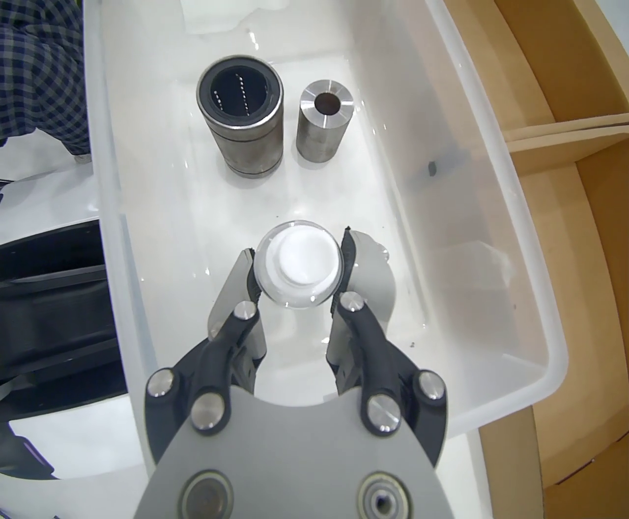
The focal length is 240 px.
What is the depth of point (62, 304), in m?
0.442
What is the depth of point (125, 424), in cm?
37.2
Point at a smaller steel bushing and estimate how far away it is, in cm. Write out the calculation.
Position in the image: (325, 120)
Edge pixels: (320, 162), (330, 80)
Apparent size = sqrt((330 - 320)^2 + (162 - 80)^2) = 83 px
Real size: about 6.0 cm
Depth = focal length * real size / apparent size = 240 * 6.0 / 83 = 17.3 cm
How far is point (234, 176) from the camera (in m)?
0.204
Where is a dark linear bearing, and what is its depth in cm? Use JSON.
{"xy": [242, 118], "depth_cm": 13.7}
